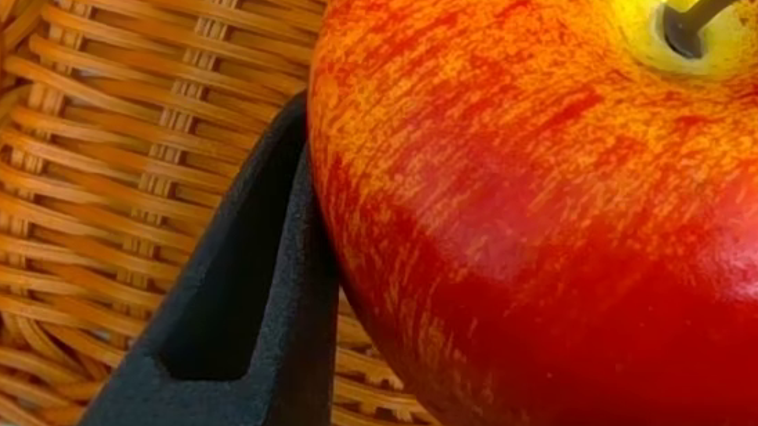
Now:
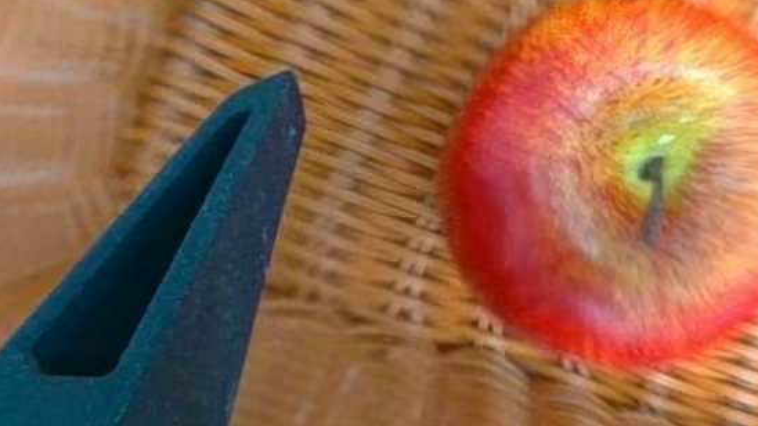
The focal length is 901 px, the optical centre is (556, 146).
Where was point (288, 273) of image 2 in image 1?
hidden
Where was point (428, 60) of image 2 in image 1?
hidden
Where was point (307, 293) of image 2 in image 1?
hidden
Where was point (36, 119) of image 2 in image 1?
out of view
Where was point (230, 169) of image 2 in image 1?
on the gripper
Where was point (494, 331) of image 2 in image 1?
out of view
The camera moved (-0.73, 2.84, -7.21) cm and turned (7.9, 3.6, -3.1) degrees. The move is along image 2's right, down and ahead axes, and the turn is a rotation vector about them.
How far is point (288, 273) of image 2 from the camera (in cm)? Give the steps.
Same point in image 1: hidden, so can't triangulate
Depth by eye ≈ 23.0 cm
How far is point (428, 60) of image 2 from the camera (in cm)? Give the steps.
Same point in image 1: hidden, so can't triangulate
Depth by eye ≈ 24.2 cm
